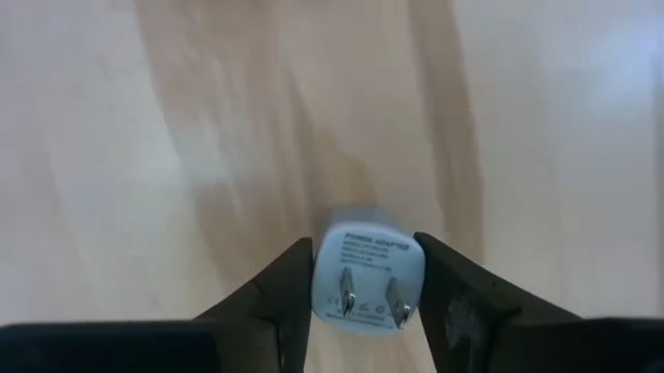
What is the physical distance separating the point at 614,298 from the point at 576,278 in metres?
0.020

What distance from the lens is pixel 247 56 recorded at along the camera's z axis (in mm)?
120

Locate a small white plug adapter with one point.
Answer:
(368, 282)

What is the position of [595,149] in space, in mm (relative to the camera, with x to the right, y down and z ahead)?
(103, -16, 131)

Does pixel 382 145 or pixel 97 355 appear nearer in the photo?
pixel 97 355

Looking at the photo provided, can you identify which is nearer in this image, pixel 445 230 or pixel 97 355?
pixel 97 355

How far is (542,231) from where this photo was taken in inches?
5.27

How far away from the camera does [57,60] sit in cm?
11.7

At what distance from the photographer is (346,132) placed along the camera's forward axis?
0.411 feet

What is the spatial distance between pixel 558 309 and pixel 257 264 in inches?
3.90

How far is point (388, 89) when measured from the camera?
12.4cm

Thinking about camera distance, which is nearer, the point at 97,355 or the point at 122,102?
the point at 97,355

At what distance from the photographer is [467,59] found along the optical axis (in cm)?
12.5

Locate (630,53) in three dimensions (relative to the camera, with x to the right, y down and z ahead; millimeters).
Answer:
(114, -52, 128)

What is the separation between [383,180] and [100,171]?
10.5 centimetres

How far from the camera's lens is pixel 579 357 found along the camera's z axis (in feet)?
0.135

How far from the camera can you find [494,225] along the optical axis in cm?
13.3

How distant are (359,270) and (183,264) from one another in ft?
0.251
